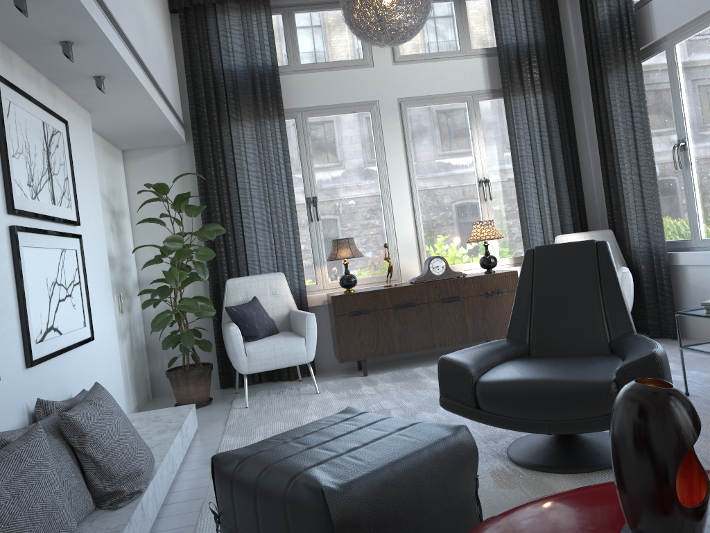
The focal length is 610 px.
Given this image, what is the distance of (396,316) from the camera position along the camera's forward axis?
442cm

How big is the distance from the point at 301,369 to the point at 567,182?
2.60 metres

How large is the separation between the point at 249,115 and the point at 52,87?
6.12 feet

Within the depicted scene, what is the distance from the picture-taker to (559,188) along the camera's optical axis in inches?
196

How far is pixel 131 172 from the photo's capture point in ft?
15.4

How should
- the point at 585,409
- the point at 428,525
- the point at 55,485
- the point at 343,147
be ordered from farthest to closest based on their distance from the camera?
the point at 343,147 > the point at 585,409 > the point at 55,485 > the point at 428,525

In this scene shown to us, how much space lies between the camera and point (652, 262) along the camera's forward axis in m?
4.42

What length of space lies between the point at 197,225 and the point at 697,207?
3565 millimetres

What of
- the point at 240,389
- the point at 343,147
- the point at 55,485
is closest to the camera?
the point at 55,485

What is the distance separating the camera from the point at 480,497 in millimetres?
2117

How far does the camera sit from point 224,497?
172 cm

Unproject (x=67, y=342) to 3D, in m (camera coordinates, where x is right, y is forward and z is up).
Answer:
(-1.24, 2.65, -0.43)

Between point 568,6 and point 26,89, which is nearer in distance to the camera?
point 26,89

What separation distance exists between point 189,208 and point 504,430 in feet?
7.94

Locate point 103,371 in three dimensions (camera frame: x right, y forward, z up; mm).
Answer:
(-1298, 3172, -670)

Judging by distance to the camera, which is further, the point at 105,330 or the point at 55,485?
the point at 105,330

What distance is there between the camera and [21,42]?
2.42 meters

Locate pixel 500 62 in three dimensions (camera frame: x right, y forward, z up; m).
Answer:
(1.17, 4.96, 1.45)

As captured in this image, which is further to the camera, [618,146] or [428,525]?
[618,146]

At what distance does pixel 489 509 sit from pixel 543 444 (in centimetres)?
50

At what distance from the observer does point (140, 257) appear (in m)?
4.67

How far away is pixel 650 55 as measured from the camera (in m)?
4.37

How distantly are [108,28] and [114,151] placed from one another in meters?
2.10
